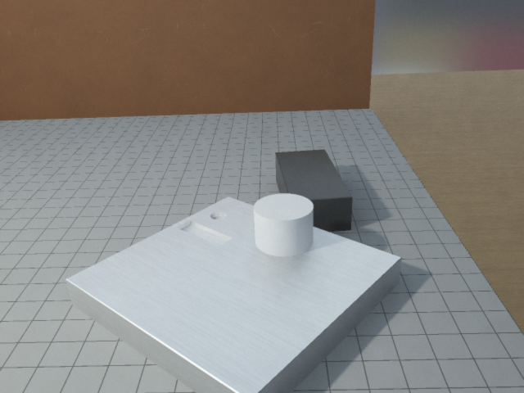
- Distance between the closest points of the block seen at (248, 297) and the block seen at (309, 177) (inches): 0.3
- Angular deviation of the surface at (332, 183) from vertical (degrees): 90
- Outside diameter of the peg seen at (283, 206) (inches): 1.6
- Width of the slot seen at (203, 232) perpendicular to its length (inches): 0.6
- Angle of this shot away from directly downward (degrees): 64
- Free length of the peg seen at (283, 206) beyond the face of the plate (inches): 1.1
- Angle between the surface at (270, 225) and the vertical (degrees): 0
